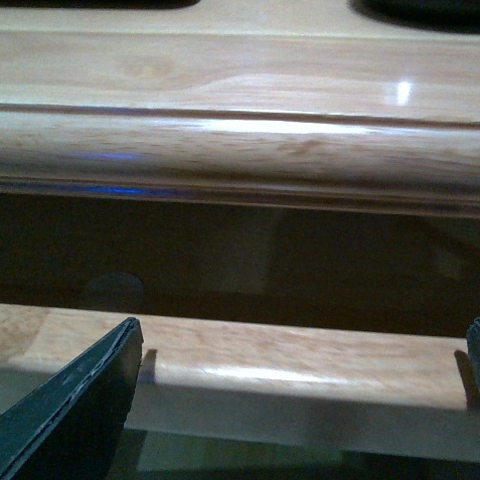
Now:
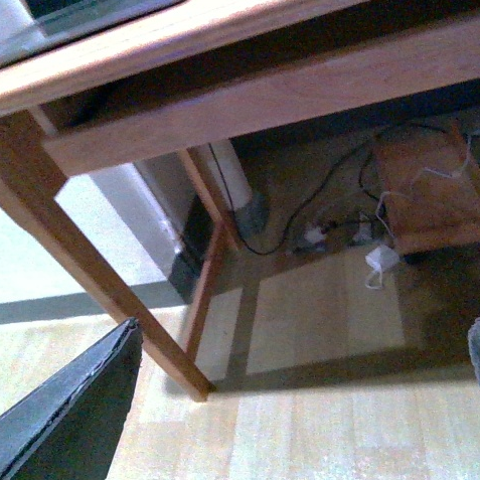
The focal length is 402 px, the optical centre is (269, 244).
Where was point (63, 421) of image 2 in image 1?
on the gripper
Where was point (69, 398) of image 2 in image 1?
on the gripper
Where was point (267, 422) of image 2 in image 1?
out of view
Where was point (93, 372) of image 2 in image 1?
on the gripper
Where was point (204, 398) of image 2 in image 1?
out of view
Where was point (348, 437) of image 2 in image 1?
out of view
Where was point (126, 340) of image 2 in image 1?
on the gripper
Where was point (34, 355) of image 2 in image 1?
out of view
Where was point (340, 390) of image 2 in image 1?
out of view
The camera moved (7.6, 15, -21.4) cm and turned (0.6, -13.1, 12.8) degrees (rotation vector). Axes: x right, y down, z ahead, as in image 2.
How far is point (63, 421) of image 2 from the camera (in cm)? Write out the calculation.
Same point in image 1: it moves with the camera, so can't triangulate
Depth by eye ≈ 6.8 cm
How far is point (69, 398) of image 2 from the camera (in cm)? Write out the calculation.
Same point in image 1: it moves with the camera, so can't triangulate
Depth by eye ≈ 7.0 cm
